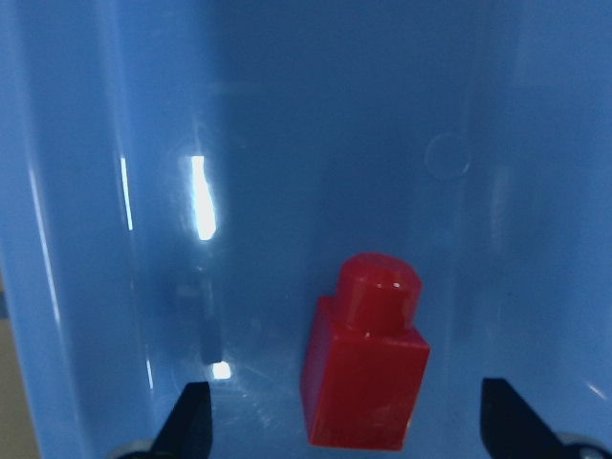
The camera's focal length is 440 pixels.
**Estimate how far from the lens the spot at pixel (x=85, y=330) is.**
13.1 cm

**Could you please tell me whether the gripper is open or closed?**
The gripper is open.

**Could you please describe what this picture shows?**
A red block with a rounded knob on one end lies in a shiny blue tray or bin, with two dark gripper fingertips visible at the bottom edge of the view.

